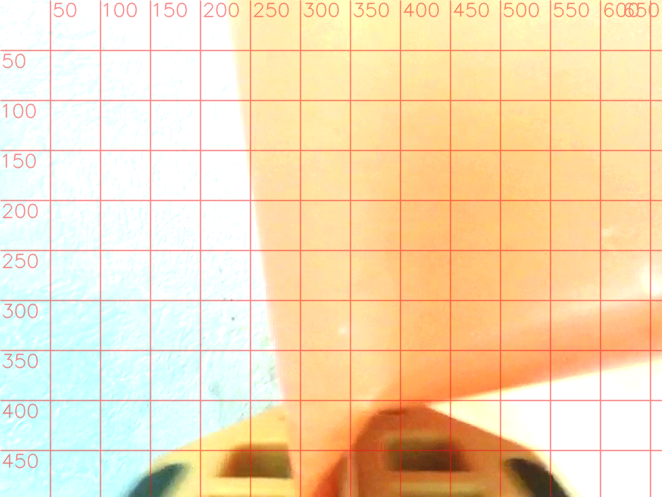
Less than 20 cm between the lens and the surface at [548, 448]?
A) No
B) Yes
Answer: B
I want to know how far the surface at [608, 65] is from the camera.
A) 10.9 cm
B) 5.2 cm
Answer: A
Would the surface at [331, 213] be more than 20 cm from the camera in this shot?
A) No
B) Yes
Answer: A
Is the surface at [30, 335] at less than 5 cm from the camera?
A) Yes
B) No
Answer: B
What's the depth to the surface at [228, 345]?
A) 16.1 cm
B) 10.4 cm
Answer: B
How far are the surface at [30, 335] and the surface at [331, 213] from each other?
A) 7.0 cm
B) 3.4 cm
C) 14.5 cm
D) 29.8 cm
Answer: A
